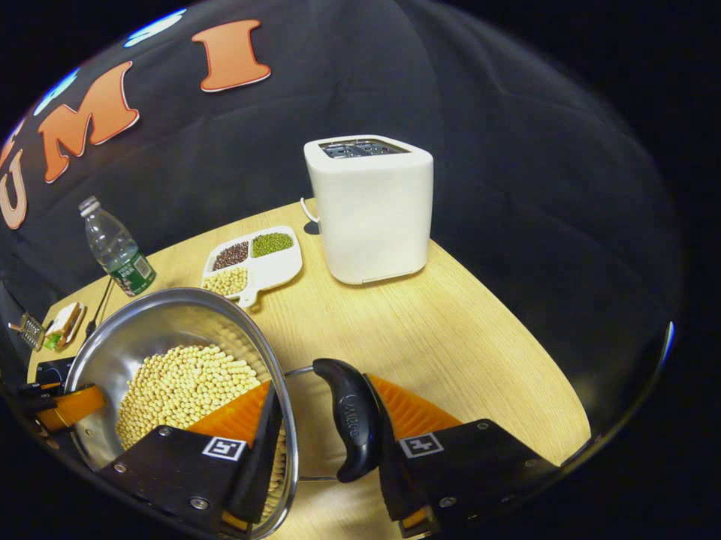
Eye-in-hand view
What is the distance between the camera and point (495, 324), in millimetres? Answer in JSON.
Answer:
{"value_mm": 215}
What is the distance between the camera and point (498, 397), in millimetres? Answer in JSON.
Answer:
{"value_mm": 153}
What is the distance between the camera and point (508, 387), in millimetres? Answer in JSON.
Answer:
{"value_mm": 158}
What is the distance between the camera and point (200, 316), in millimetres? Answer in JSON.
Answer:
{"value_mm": 162}
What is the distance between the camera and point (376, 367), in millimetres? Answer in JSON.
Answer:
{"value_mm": 196}
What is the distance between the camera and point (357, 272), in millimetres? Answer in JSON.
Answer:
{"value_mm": 258}
